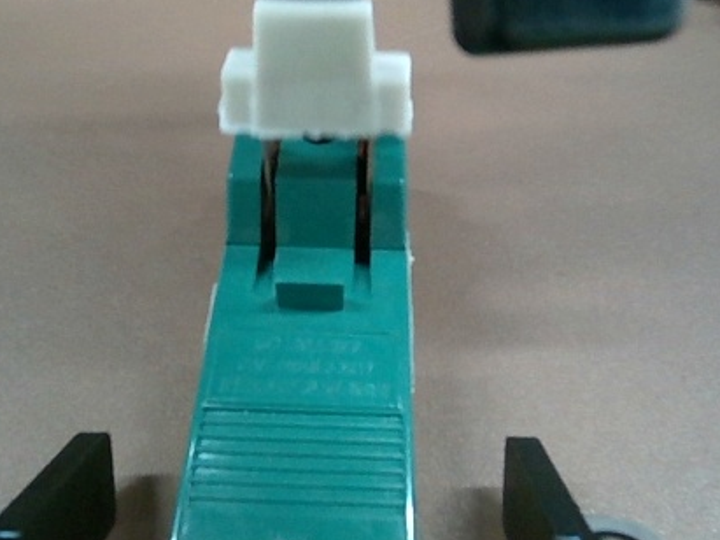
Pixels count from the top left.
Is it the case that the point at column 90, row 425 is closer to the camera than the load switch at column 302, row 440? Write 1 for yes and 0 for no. 0
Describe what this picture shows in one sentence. A green plastic device with a ribbed lower part and a white block-shaped piece at its top sits on a brownish surface, with dark gripper fingers at the bottom corners and a dark object at the top right.
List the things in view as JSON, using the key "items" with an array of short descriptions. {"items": ["green plastic device with ridges", "white plastic block-shaped piece", "dark rounded object", "two black gripper fingers", "brownish surface"]}
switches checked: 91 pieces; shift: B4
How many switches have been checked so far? 91 pieces
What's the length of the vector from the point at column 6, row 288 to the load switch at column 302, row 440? About 10.7 cm
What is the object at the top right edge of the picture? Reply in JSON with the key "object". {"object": "a dark, smooth object with rounded corners, only partly in view"}
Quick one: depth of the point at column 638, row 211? About 21.1 cm
